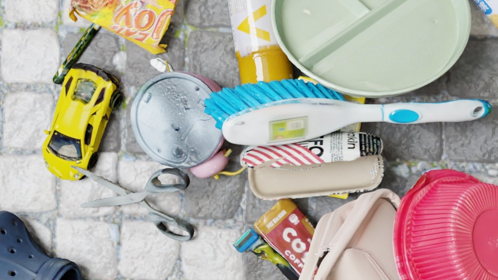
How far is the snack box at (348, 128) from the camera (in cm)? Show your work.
Edge pixels: (311, 78), (344, 199)
Physical span across the line of sight ≈ 15.6 cm
Apparent span = √((344 - 311)² + (199 - 78)²) = 125 px
Focal length ≈ 570 px
Distance from the camera = focal length · physical span / apparent span = 570 · 15.6 / 125 = 71.1 cm
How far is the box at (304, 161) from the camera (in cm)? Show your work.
Edge pixels: (248, 180), (382, 157)
Physical span across the line of sight ≈ 15.7 cm
Apparent span = √((382 - 248)² + (180 - 157)²) = 136 px
Distance from the camera = focal length · physical span / apparent span = 570 · 15.7 / 136 = 65.8 cm
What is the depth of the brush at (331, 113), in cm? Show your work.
Edge pixels: (217, 128), (485, 100)
Physical span across the line of sight ≈ 30.7 cm
Apparent span = √((485 - 217)² + (128 - 100)²) = 269 px
Distance from the camera = focal length · physical span / apparent span = 570 · 30.7 / 269 = 65.1 cm
